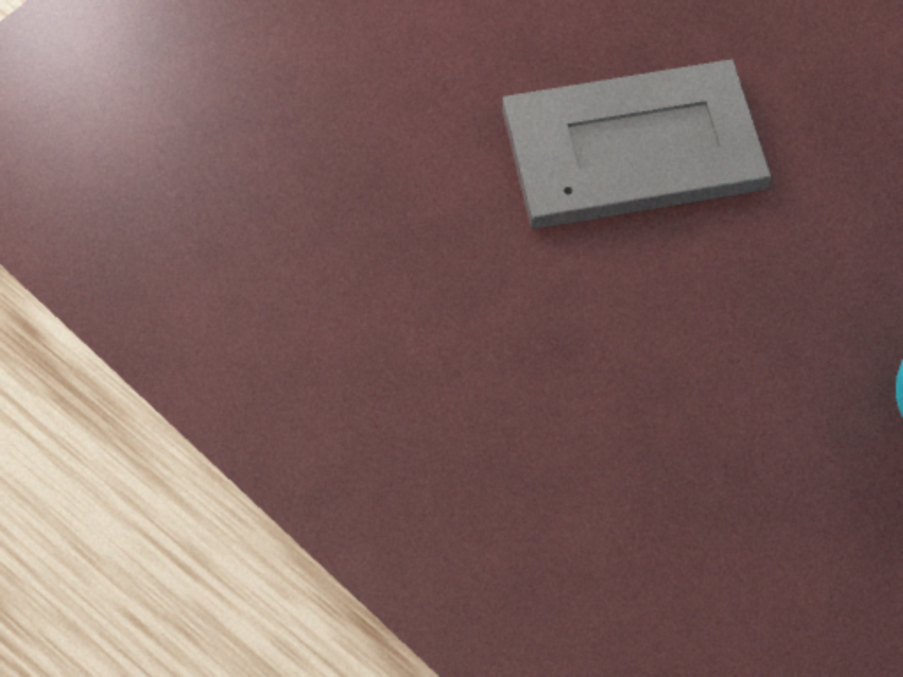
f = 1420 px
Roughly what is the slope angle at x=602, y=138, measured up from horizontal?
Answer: 0 deg
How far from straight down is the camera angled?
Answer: 24 deg
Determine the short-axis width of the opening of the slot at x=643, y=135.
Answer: 2.6 cm
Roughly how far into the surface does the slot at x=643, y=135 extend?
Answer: 0.3 cm
